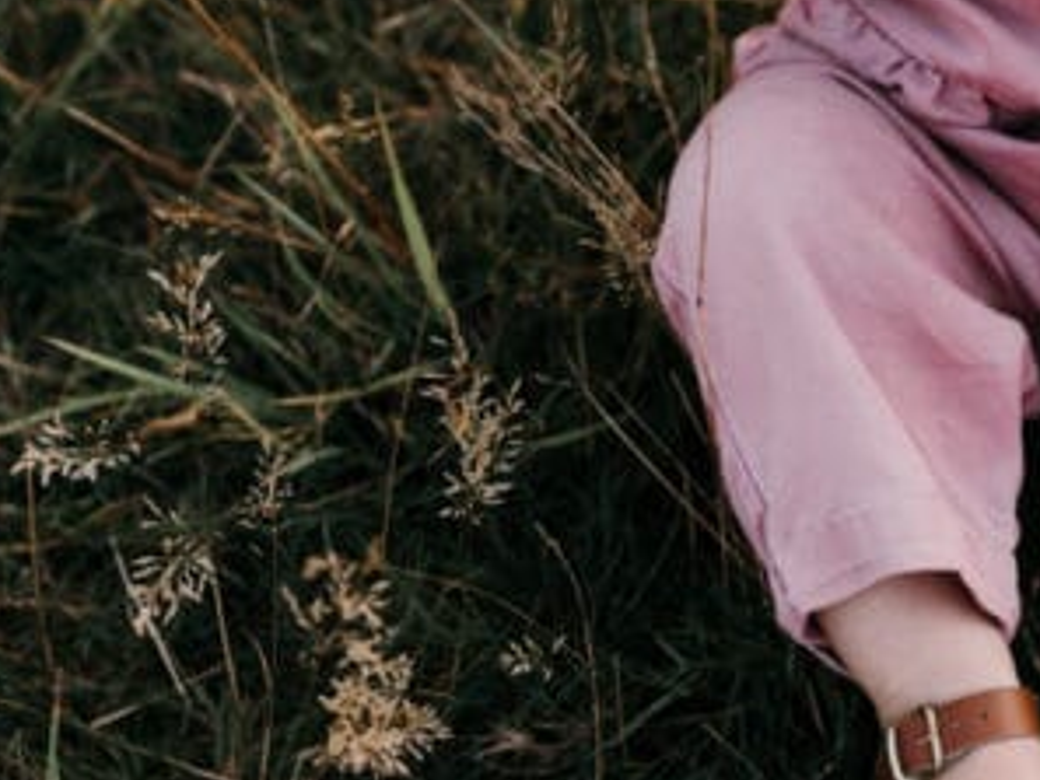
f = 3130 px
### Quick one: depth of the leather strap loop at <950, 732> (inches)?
32.9

